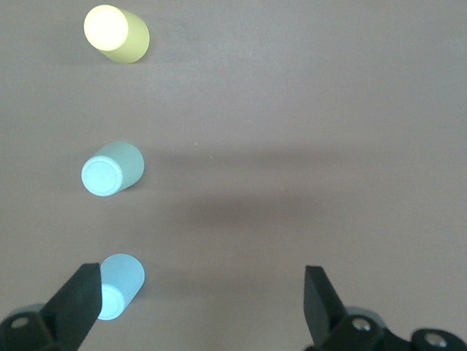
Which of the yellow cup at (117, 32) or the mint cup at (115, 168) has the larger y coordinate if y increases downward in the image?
the mint cup
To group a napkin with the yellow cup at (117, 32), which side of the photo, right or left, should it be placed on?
left
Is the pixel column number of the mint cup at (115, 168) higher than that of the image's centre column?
no
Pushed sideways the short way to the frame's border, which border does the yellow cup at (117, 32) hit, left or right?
left
